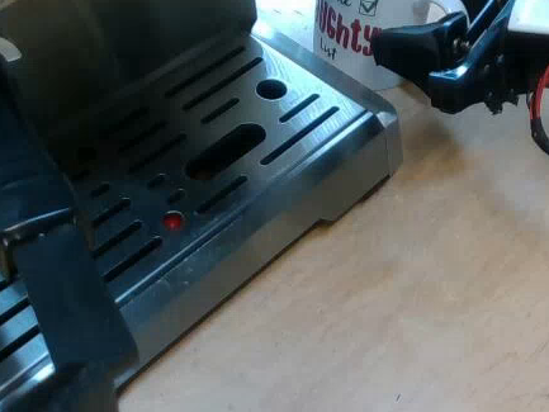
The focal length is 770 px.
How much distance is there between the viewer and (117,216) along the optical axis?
406 millimetres

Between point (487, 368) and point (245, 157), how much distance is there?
178 mm

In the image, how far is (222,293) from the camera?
1.337 feet

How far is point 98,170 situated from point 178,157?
1.68 inches

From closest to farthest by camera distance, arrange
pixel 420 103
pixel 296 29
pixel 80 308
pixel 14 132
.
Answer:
pixel 80 308 → pixel 14 132 → pixel 420 103 → pixel 296 29

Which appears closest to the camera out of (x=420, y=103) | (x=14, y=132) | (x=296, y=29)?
(x=14, y=132)

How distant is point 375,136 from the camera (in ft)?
1.497

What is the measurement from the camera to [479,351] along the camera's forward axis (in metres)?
0.419

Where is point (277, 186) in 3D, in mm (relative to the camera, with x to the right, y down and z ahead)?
(1, -10, 422)

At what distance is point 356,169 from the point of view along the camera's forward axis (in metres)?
0.455

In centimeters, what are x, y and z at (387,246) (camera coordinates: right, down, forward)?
(6.9, 2.5, 46.6)

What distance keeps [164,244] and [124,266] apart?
0.022 metres

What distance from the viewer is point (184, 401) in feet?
1.301

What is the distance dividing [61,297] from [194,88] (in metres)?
0.277

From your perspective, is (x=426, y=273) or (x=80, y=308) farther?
(x=426, y=273)

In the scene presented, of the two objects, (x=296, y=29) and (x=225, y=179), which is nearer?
(x=225, y=179)

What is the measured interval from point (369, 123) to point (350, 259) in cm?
8.2

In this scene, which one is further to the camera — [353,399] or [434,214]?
[434,214]

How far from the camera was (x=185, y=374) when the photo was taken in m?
0.406

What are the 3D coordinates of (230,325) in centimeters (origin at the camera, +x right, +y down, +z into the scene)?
(-2.5, 6.6, 42.6)

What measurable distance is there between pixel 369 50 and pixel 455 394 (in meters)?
0.246

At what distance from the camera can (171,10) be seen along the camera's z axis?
454 mm

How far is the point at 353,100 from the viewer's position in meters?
0.468
